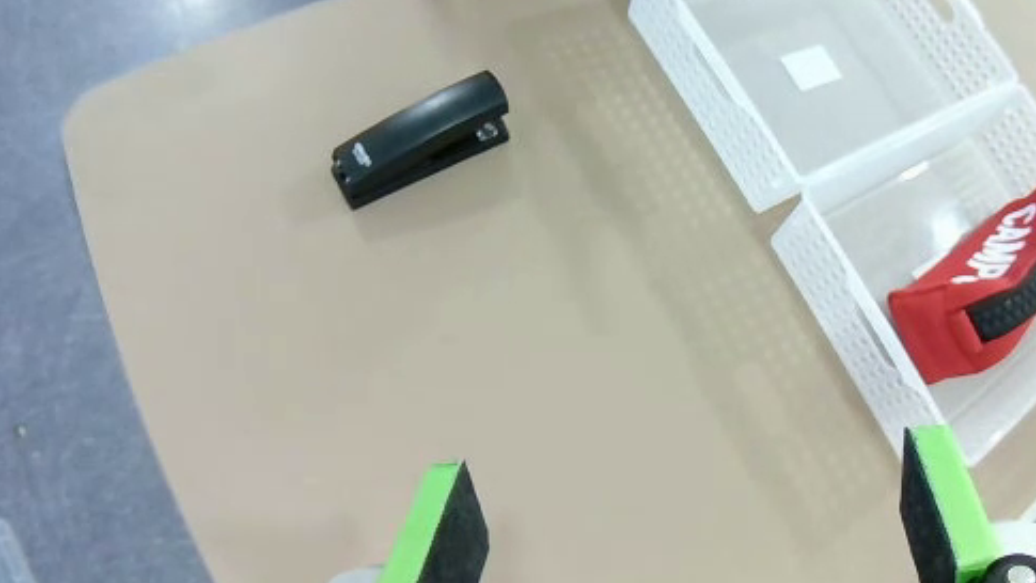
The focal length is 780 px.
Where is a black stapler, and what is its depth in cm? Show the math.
Location: (456, 124)
Endpoints: (337, 177), (506, 100)
Apparent span = sqrt((506 - 337)^2 + (177 - 100)^2) = 186 px
Real span ≈ 11.6 cm
Depth = focal length * real span / apparent span = 780 * 11.6 / 186 = 48.6 cm
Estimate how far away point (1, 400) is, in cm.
106.4
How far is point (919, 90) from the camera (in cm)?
66.8
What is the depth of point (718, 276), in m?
0.536
